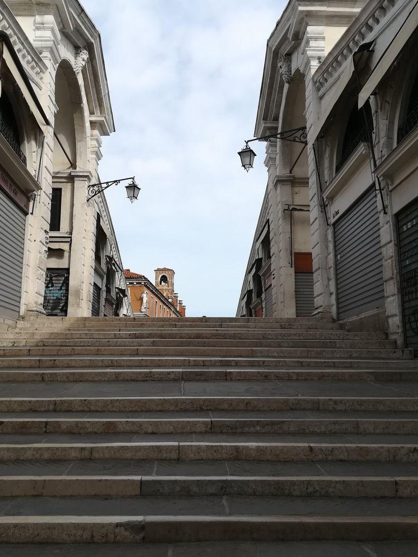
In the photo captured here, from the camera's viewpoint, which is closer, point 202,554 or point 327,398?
point 202,554

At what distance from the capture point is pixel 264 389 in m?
5.54

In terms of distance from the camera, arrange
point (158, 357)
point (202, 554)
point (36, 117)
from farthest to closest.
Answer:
point (36, 117)
point (158, 357)
point (202, 554)

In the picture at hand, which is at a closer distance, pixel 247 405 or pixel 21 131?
pixel 247 405

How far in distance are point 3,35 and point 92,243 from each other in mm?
10039

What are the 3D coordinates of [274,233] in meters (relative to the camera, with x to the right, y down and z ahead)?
(2.62, -1.81, 19.19)

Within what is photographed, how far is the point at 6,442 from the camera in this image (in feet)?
13.2

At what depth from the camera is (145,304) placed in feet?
173

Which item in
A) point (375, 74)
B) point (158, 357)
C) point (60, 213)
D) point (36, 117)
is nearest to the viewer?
point (158, 357)

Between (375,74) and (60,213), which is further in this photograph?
(60,213)

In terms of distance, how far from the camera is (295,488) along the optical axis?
343cm

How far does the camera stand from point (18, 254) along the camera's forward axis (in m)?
11.4

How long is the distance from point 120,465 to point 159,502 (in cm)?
60

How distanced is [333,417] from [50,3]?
1327 cm

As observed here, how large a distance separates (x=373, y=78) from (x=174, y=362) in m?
6.00

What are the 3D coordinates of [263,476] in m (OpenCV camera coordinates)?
(0.39, 1.43, 3.52)

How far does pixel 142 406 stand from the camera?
4.83 m

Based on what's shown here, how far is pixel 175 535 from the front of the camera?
2.88 m

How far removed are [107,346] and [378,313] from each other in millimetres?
5053

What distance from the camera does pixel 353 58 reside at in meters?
9.41

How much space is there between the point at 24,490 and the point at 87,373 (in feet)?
8.78

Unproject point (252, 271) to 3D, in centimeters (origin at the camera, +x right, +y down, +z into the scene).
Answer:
(248, -44, 2738)

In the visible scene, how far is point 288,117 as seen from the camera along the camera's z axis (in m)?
18.5
